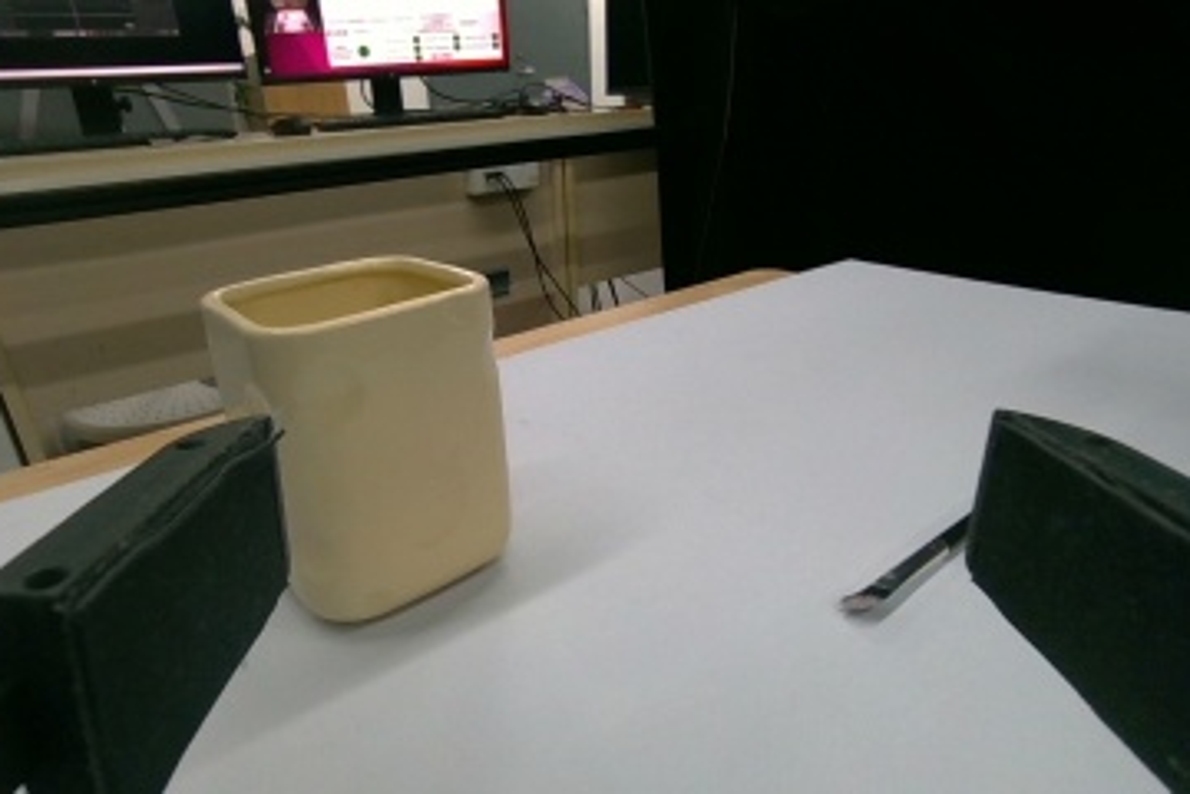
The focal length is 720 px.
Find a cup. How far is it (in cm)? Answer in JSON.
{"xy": [352, 352], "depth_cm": 21.4}
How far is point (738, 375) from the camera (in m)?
0.45
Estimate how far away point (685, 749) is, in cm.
19.6
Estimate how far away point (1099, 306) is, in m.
0.53
